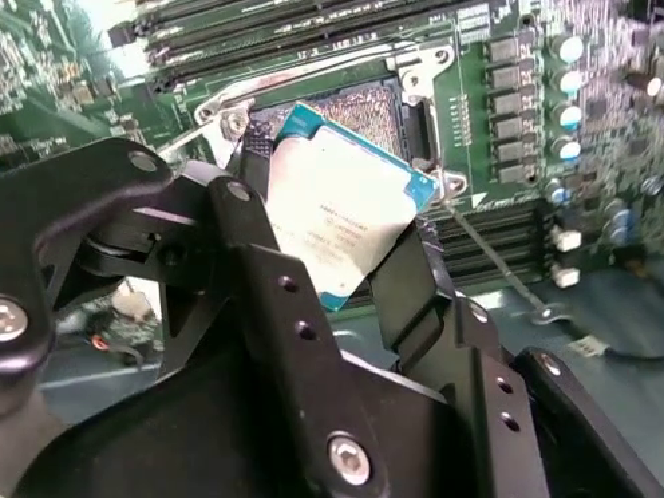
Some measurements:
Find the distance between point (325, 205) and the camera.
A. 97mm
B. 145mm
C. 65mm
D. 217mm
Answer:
B
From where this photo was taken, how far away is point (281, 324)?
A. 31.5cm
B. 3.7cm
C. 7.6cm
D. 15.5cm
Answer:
C
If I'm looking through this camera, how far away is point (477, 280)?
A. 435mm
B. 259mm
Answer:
B
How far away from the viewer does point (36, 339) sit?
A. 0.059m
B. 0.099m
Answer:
A
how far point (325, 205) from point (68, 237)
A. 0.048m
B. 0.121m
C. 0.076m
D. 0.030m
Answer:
C
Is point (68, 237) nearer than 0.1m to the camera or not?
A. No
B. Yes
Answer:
B
